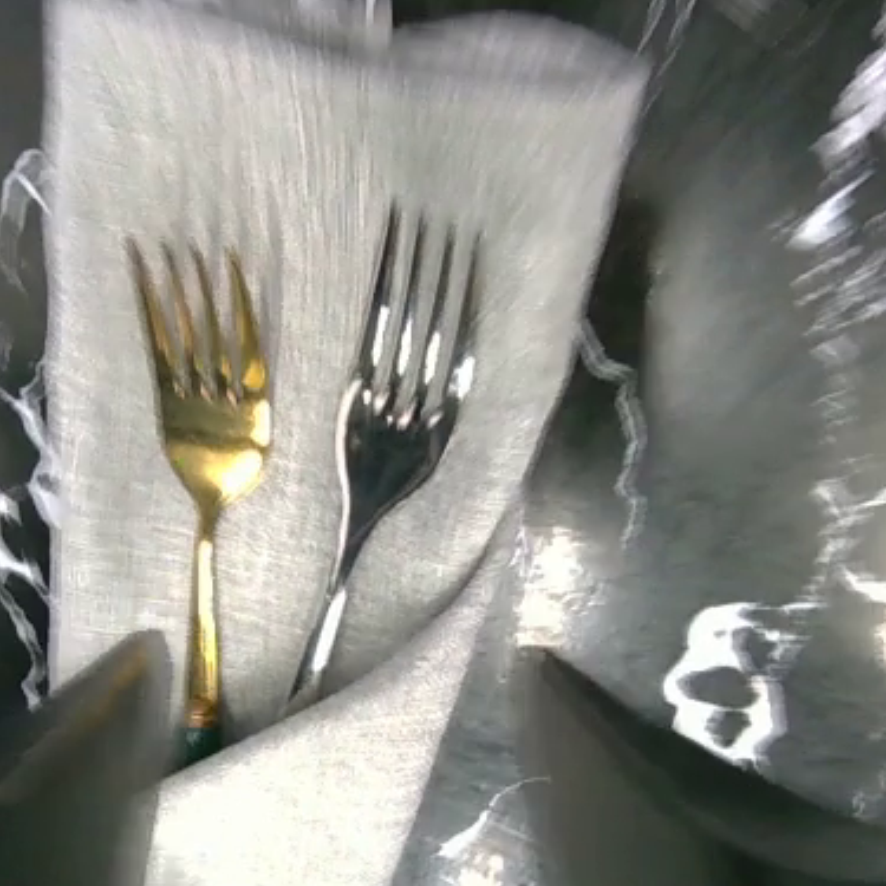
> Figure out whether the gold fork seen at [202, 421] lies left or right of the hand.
left
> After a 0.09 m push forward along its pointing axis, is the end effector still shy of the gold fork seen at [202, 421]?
nope
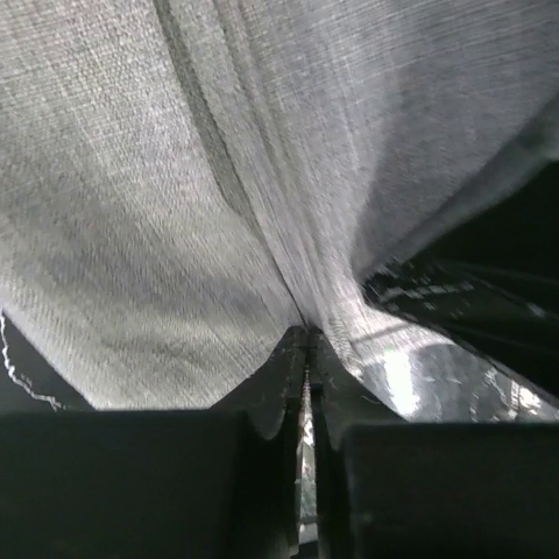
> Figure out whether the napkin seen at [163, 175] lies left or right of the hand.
left
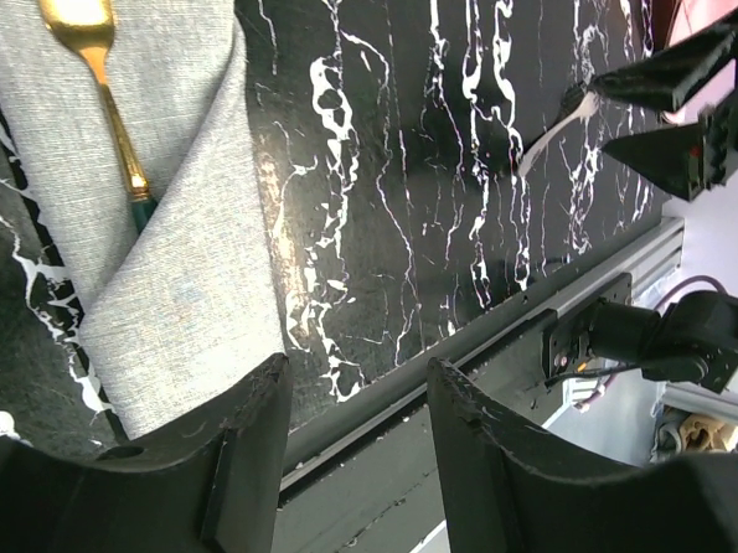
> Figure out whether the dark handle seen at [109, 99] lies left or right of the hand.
left
